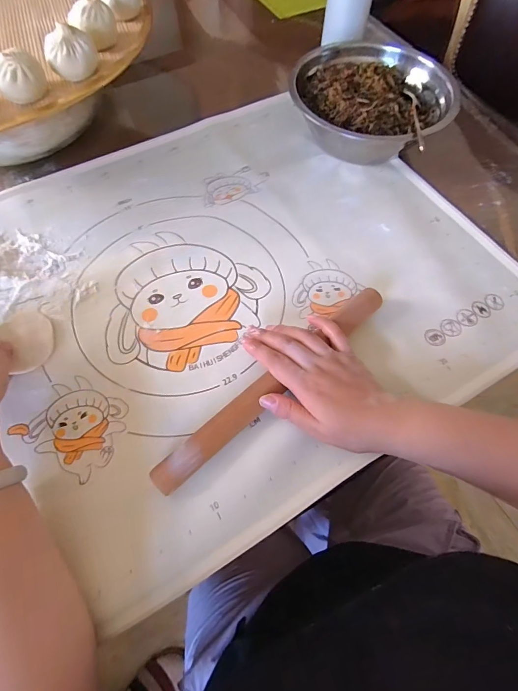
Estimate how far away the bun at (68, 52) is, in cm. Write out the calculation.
Edge pixels: (71, 25), (71, 82)
Real size ≈ 5.4 cm
Size in pixels = 82 - 25 = 57 px
Focal length ≈ 360 px
Depth = focal length * real size / size in pixels = 360 * 5.4 / 57 = 34.1 cm
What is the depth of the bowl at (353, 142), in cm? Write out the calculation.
Edge pixels: (291, 98), (461, 98)
Real size ≈ 22.4 cm
Size in pixels = 461 - 291 = 170 px
Depth = focal length * real size / size in pixels = 360 * 22.4 / 170 = 47.4 cm
